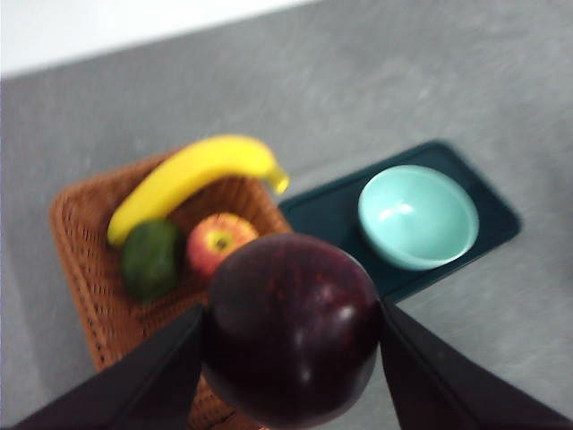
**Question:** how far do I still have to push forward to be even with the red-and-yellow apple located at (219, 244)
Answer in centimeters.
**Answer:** 23 centimeters

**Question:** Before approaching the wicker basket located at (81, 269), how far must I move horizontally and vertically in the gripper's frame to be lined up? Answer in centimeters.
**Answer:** 19 centimeters to the left, 10 centimeters down

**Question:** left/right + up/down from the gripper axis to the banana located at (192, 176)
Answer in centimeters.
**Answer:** 10 centimeters to the left, 3 centimeters down

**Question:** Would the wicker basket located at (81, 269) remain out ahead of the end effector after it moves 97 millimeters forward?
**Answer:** Yep

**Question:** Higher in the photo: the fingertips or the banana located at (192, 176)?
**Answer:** The banana located at (192, 176)

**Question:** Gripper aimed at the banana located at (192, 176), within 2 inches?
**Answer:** Nope

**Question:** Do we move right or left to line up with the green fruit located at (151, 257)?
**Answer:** Left

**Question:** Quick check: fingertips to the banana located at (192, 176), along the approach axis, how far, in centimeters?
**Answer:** 29 centimeters

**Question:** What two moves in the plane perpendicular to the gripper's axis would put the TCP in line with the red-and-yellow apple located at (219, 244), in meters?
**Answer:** 0.07 meters to the left, 0.08 meters down

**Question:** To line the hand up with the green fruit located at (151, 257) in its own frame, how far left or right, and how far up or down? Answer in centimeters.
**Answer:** 13 centimeters to the left, 10 centimeters down

